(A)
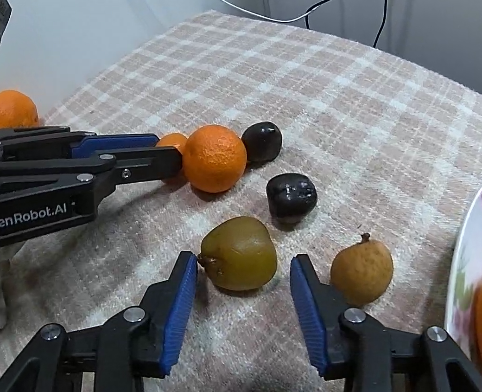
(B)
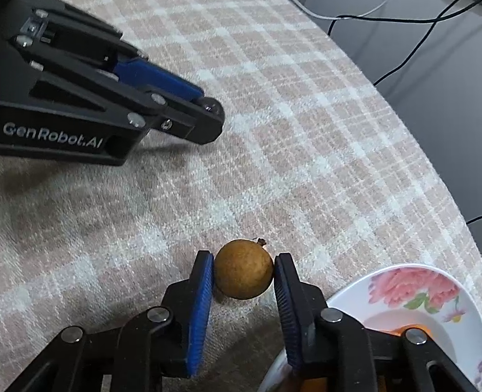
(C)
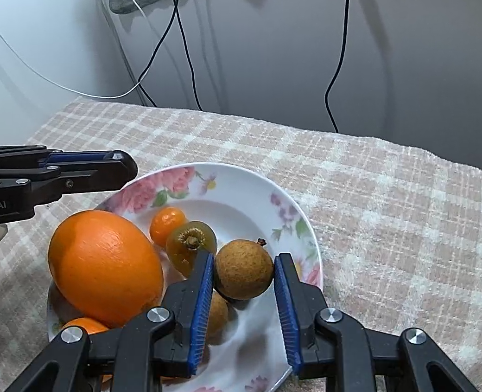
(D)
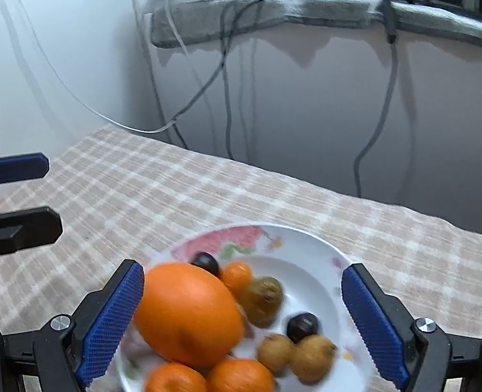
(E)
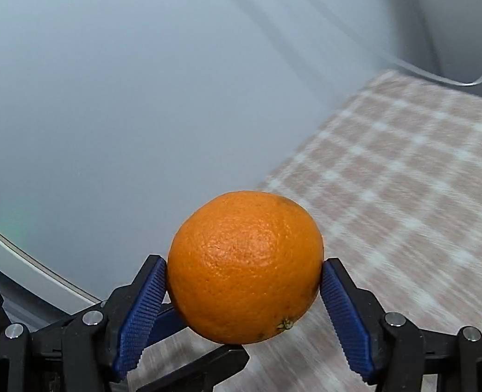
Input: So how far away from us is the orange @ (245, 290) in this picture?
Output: 9.2 cm
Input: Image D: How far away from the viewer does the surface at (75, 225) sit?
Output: 30.7 cm
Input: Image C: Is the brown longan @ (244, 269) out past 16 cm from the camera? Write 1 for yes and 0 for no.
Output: 0
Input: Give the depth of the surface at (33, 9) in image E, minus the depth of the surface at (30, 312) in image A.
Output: 3.4 cm
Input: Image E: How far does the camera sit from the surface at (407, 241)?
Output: 17.2 cm
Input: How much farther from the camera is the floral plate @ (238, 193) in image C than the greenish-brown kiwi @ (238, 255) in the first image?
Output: 8.0 cm
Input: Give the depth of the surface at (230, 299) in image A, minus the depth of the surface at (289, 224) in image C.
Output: -3.8 cm
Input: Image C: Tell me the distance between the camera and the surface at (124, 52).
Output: 54.2 cm
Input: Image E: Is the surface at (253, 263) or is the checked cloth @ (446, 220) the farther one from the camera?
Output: the checked cloth @ (446, 220)
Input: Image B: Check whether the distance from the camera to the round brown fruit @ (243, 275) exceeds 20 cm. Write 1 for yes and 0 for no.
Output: 0
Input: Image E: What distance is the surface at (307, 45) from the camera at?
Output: 27.8 cm
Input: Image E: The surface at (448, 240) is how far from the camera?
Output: 15.1 cm
